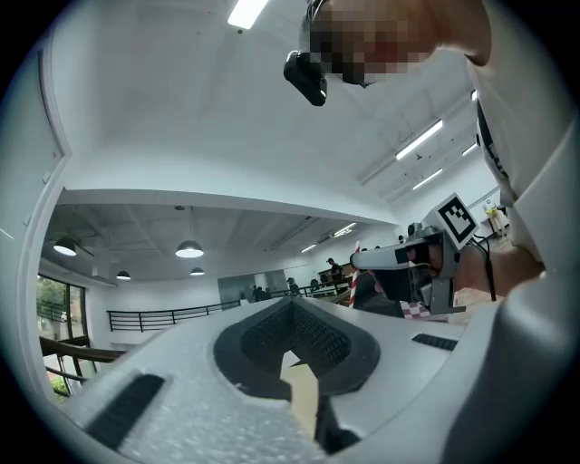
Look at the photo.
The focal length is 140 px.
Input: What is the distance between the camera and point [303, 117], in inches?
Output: Close to 79.8 in.
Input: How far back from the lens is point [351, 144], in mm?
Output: Somewhere near 2701 mm.
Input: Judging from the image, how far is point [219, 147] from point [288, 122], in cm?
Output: Approximately 142.4 cm.
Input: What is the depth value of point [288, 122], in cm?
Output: The depth is 208.5 cm.
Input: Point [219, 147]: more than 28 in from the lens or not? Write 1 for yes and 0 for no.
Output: 1
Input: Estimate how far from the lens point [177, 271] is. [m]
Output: The depth is 4.715 m.
